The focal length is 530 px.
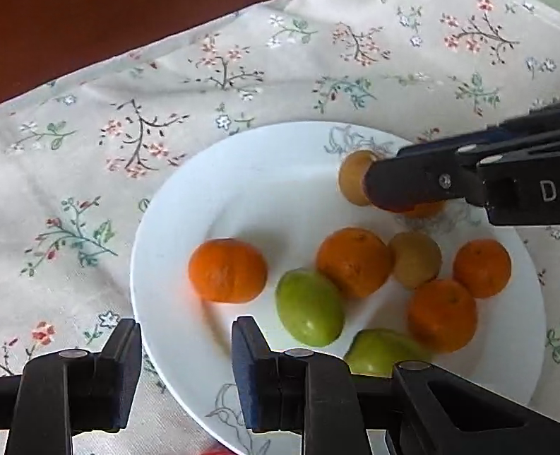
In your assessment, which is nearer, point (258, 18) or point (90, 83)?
point (90, 83)

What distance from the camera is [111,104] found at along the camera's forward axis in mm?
295

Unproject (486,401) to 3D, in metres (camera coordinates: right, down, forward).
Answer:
(0.039, 0.032, 0.088)

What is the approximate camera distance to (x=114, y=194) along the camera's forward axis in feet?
0.877

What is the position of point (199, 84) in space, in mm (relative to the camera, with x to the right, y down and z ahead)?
(-52, -94, 335)

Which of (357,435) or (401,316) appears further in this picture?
(401,316)

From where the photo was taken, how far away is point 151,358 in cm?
19.7

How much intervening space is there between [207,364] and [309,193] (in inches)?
4.52

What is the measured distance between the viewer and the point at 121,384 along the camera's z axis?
0.110 metres

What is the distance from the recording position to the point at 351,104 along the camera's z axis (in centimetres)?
33.9

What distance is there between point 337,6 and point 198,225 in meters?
0.254

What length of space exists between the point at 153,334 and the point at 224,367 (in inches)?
1.23

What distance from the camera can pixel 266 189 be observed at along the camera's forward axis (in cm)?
27.7

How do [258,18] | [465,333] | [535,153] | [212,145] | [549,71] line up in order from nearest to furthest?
[535,153]
[465,333]
[212,145]
[549,71]
[258,18]

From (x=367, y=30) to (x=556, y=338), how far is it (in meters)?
0.277

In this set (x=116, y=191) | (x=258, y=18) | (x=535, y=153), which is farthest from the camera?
(x=258, y=18)

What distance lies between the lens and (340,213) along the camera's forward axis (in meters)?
0.276

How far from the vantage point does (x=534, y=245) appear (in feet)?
0.941

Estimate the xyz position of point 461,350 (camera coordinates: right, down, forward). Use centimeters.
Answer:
(8.6, 5.7, 23.2)

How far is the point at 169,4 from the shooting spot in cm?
32.8

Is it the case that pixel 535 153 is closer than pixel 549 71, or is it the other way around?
pixel 535 153

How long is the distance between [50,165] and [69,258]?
6.3 centimetres

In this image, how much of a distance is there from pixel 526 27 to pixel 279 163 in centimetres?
21.2
